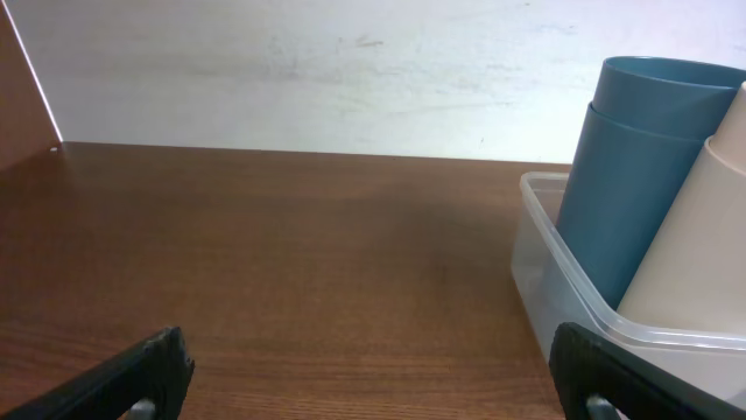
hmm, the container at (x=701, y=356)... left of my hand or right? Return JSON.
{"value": "right"}
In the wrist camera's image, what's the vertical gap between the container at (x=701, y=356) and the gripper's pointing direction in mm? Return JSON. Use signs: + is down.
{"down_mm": 88}
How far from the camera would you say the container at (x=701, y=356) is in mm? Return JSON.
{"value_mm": 203}
